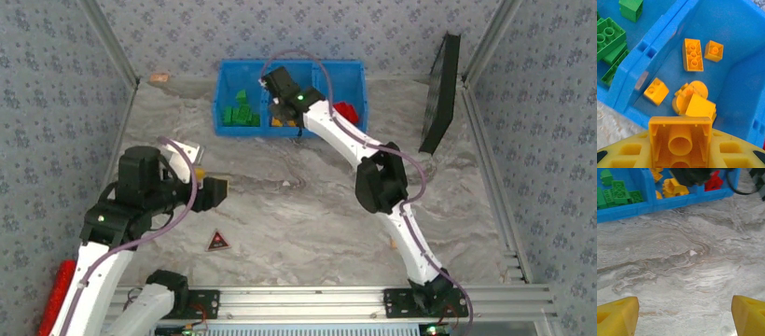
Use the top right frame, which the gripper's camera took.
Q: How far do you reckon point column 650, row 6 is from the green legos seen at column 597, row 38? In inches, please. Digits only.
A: 5.9
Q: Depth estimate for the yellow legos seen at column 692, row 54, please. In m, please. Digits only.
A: 0.263
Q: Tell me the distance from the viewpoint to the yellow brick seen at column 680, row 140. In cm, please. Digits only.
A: 7.7
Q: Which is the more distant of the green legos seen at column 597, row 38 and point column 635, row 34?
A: point column 635, row 34
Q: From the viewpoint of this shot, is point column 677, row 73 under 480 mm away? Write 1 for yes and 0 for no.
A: 1
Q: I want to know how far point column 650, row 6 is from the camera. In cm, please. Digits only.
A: 28.0
